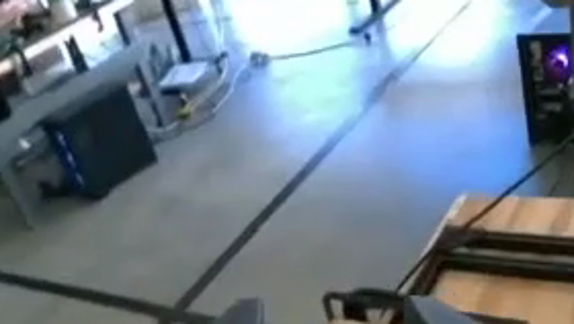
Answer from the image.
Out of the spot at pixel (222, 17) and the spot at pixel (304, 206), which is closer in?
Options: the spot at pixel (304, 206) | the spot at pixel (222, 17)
the spot at pixel (304, 206)

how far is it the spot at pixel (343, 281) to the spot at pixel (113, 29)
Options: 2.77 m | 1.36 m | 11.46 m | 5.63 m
2.77 m

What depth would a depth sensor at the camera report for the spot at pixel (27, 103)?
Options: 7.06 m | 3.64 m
3.64 m

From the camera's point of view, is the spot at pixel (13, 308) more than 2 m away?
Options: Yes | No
Yes

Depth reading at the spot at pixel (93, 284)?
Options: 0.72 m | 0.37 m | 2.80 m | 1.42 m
2.80 m

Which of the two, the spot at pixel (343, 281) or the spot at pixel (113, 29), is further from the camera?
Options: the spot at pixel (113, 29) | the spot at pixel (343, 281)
the spot at pixel (113, 29)

